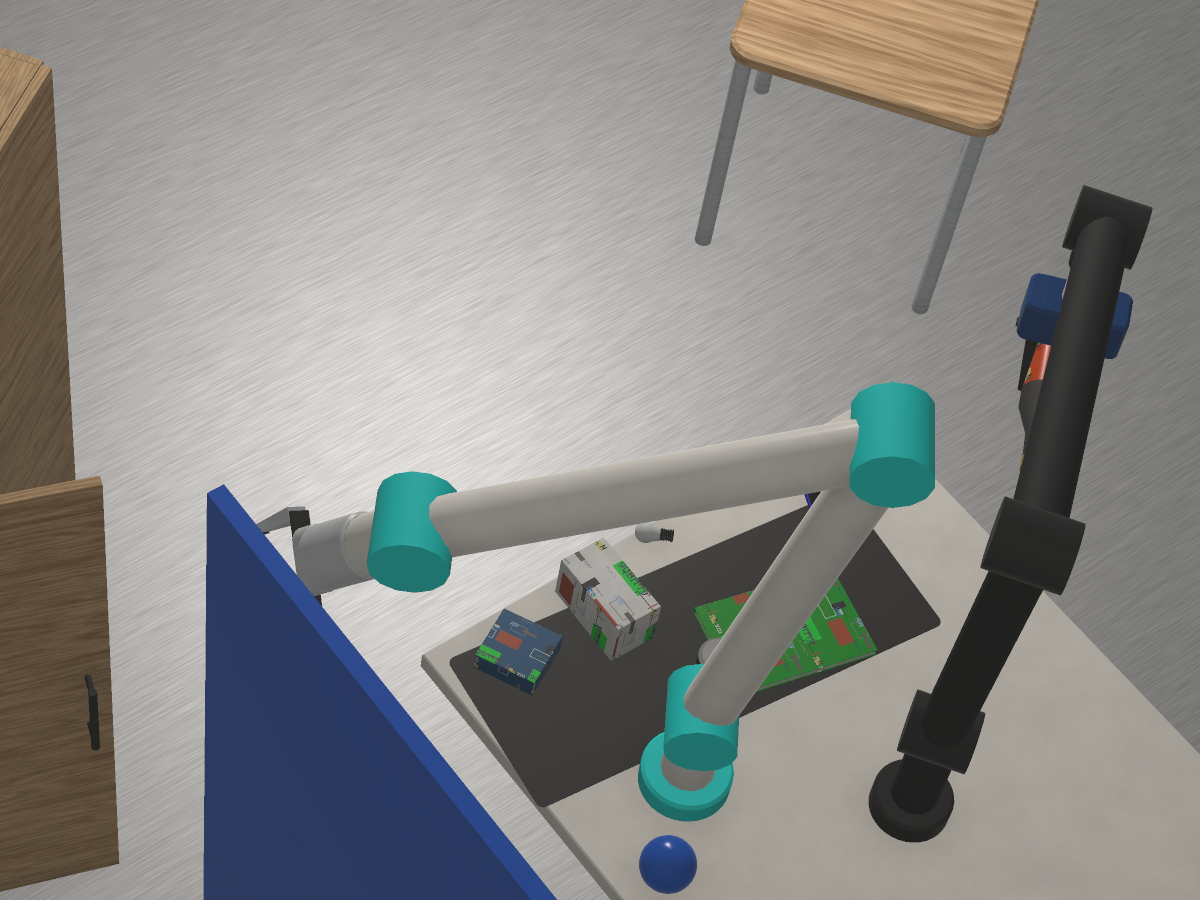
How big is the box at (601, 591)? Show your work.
Physical size ≈ 13.6 cm
Opposite edges: (572, 555), (642, 642)
Size in pixels = sqrt((642 - 572)^2 + (642 - 555)^2) = 112 px
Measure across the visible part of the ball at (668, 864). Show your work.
Physical size ≈ 6.5 cm
Opposite edges: (639, 864), (696, 864)
Size in pixels = 696 - 639 = 57 px
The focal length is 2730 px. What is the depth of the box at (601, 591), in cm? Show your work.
Distance from the camera = focal length * physical size / size in pixels = 2730 * 13.6 / 112 = 331.5 cm
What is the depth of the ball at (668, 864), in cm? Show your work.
Distance from the camera = focal length * physical size / size in pixels = 2730 * 6.5 / 57 = 311.3 cm
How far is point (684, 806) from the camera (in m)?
3.166
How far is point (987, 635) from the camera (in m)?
2.767
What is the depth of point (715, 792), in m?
3.181
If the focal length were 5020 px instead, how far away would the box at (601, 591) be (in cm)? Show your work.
Distance from the camera = focal length * physical size / size in pixels = 5020 * 13.6 / 112 = 609.6 cm
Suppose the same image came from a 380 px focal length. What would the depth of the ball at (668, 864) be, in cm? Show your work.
Distance from the camera = focal length * physical size / size in pixels = 380 * 6.5 / 57 = 43.3 cm
